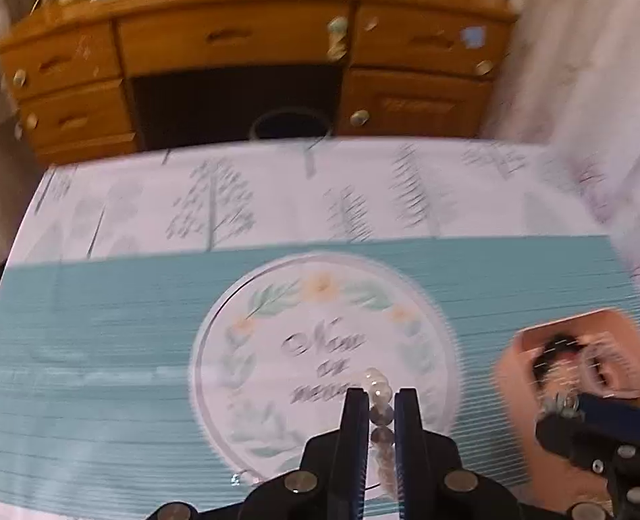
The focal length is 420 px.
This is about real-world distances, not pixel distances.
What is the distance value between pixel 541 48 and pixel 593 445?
80.0 centimetres

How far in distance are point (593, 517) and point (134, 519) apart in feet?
0.932

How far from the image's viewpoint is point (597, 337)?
0.920 ft

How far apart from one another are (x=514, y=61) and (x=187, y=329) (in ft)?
2.793

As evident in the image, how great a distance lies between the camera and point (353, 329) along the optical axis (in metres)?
0.322

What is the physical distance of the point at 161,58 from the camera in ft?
2.564

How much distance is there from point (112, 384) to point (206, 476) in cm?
10.6

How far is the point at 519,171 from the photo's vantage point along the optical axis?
0.454 m

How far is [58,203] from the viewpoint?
0.409 metres

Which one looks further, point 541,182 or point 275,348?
point 541,182

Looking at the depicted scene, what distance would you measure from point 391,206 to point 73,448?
36.2 centimetres

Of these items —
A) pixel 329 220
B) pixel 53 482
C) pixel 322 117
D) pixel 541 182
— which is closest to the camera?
pixel 53 482

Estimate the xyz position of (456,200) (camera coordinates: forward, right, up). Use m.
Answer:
(0.416, 0.141, 0.064)

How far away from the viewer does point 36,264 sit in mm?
358

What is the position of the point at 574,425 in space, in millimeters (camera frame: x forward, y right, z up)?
(137, 103, -68)

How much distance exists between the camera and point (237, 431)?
0.888ft

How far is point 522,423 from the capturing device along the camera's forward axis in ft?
0.841

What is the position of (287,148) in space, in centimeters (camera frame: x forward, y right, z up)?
(45.8, -3.8, 12.5)

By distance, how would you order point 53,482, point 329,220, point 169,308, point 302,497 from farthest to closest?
point 329,220 → point 169,308 → point 53,482 → point 302,497

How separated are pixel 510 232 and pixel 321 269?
0.199m

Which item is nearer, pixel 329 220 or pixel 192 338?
pixel 192 338

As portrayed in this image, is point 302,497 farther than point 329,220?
No

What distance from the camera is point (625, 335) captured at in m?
0.277
